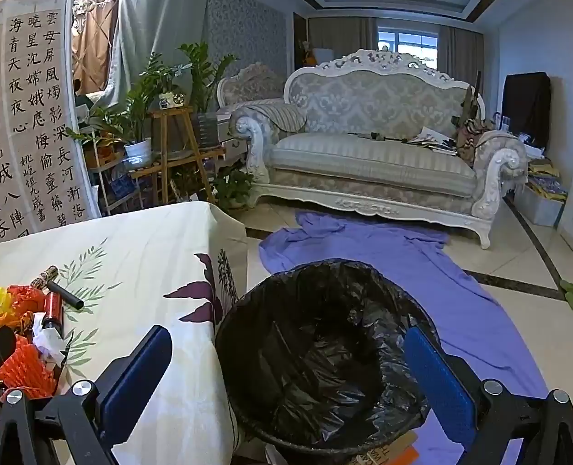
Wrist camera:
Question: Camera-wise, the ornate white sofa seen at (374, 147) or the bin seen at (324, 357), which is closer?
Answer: the bin

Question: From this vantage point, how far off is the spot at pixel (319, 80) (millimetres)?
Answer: 2087 mm

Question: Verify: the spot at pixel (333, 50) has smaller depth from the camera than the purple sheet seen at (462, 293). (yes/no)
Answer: no

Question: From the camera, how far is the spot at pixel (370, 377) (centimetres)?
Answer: 33.1 cm

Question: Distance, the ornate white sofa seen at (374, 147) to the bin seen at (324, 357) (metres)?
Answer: 1.391 m

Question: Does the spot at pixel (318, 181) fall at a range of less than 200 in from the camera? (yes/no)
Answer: yes

